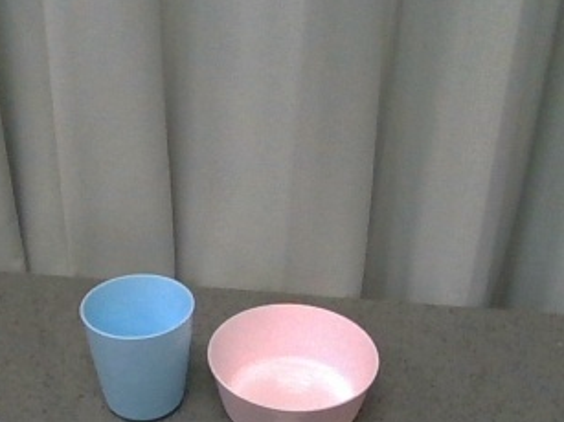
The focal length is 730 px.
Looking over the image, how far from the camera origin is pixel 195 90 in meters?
0.598

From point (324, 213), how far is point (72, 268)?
9.46 inches

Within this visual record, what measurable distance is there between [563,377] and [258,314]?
0.794 feet

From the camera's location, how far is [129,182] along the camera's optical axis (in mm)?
617

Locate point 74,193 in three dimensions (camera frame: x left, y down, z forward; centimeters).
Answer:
(17.9, -1.5, 62.4)

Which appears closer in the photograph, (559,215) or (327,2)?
(327,2)

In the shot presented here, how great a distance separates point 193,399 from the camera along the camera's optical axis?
528 millimetres

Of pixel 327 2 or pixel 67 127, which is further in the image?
pixel 67 127

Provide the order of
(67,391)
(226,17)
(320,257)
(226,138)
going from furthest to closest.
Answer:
(320,257)
(226,138)
(226,17)
(67,391)

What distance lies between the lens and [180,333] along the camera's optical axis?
18.69 inches

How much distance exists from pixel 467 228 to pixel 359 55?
6.97 inches

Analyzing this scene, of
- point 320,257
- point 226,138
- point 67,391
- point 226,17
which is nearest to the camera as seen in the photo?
point 67,391

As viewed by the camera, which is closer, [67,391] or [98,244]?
[67,391]

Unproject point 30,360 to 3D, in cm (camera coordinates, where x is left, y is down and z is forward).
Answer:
(19.8, 11.8, 55.7)

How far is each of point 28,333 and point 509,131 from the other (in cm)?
42.2

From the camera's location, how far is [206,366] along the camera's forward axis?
561 millimetres

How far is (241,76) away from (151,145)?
0.309 feet

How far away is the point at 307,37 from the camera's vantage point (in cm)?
55.8

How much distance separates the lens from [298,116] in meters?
0.586

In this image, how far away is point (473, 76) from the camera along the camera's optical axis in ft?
1.906

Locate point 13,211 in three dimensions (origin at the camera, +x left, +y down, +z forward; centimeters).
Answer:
(24.6, 0.1, 65.7)

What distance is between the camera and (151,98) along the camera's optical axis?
58.6 centimetres

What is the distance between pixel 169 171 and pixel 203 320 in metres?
0.132
